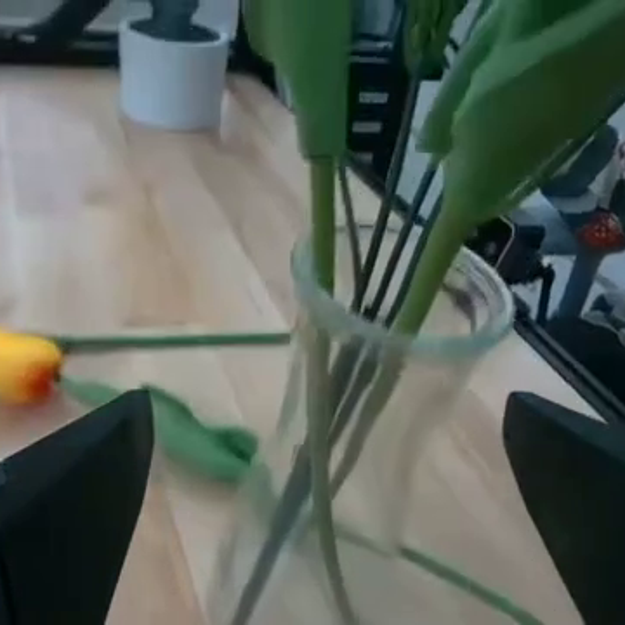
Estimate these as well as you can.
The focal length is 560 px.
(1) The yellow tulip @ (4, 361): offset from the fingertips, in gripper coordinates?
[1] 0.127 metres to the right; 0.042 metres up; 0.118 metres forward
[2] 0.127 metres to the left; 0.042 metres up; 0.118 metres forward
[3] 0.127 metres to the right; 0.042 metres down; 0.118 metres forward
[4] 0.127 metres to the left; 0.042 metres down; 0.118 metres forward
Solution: 4
